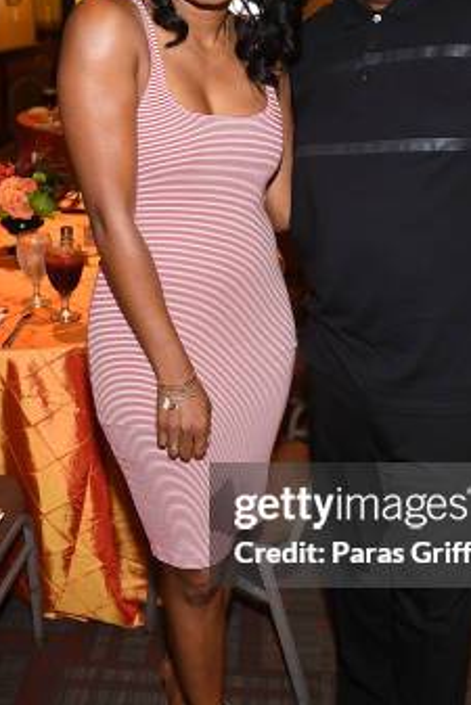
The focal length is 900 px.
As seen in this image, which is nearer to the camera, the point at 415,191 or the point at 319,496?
the point at 415,191

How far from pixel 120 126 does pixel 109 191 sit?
0.11 metres

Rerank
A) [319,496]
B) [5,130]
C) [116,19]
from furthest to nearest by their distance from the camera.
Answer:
[5,130], [319,496], [116,19]

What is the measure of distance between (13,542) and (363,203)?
134cm

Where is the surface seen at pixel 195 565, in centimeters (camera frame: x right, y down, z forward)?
(-7, 41, 176)

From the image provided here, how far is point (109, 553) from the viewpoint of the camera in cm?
257

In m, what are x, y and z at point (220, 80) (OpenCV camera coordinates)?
(-0.03, -0.50, 1.65)

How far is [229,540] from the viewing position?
1853 mm

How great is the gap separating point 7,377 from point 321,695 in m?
1.16

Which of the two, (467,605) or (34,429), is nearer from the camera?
(467,605)

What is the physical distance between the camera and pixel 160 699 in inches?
95.1

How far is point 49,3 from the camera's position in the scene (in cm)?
1291

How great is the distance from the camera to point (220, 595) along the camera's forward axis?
188 centimetres

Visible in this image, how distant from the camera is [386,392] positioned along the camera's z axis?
166cm

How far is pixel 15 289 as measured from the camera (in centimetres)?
265

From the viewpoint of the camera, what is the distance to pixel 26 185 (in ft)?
8.96

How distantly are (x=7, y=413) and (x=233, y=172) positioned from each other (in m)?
1.08

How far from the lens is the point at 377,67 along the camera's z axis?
5.16 ft

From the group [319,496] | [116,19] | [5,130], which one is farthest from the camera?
[5,130]

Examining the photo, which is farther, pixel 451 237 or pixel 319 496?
pixel 319 496

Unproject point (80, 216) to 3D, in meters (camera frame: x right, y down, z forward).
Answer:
(-0.57, -0.50, 3.34)

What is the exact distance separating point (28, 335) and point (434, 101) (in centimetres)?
127

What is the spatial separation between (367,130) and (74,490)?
1.36 meters
